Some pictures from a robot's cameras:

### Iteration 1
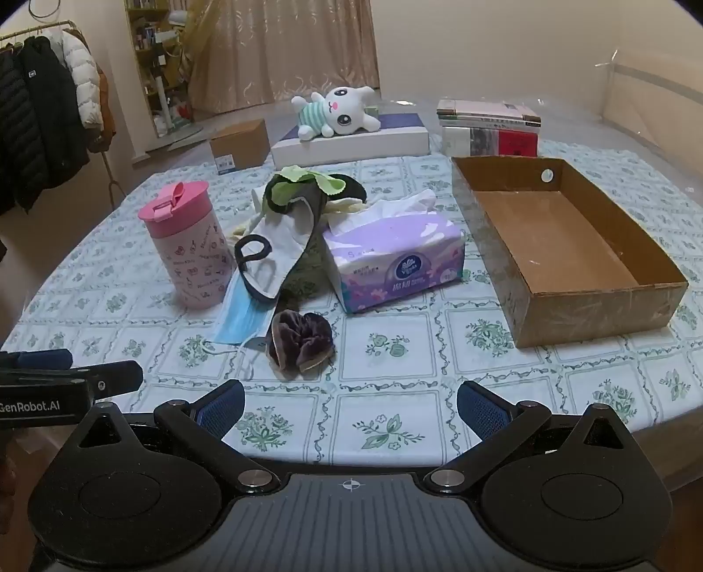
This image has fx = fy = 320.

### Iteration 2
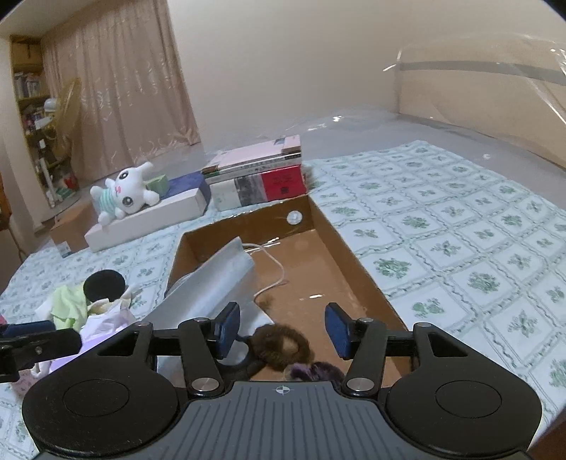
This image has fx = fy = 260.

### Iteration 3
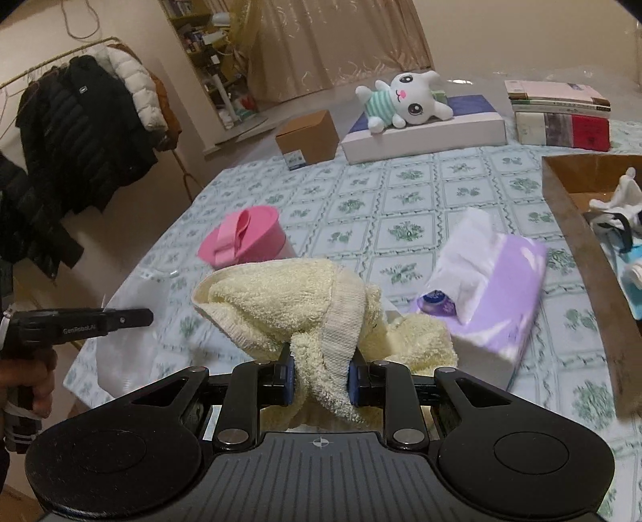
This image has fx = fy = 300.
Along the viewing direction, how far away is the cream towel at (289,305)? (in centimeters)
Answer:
12.9
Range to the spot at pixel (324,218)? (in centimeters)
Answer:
50.4
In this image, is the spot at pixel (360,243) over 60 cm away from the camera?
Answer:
Nope
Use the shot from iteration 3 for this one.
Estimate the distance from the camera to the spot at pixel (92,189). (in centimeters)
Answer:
91.4
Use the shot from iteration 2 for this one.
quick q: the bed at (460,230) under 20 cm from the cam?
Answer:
Nope
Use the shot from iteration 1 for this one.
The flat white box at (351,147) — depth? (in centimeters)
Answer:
66.1
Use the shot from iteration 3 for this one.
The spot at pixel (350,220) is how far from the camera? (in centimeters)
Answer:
47.3
